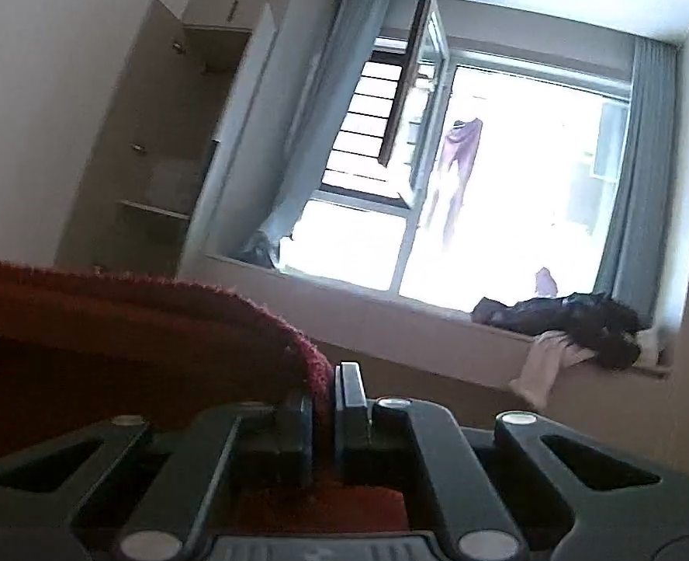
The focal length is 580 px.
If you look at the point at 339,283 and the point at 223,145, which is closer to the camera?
the point at 223,145

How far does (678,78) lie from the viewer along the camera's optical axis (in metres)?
2.242

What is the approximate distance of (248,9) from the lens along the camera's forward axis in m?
2.334

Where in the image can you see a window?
(501, 199)

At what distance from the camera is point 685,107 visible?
6.870ft

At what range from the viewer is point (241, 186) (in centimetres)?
230.6

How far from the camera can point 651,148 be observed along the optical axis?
2284 millimetres

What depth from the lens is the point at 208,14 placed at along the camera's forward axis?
237.1 centimetres

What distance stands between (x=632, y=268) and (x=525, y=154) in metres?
0.912

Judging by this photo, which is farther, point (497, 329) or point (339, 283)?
point (339, 283)

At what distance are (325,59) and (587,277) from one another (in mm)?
1663

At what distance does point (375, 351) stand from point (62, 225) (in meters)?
1.299

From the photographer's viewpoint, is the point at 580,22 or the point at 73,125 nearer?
the point at 73,125

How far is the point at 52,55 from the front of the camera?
176.2cm

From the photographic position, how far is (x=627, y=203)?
2.314 m

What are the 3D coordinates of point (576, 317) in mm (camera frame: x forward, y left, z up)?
(1874, -800, -134)

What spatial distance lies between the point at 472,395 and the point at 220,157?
1.411m

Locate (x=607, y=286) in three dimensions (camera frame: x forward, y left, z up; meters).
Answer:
(2.316, -1.140, -0.037)
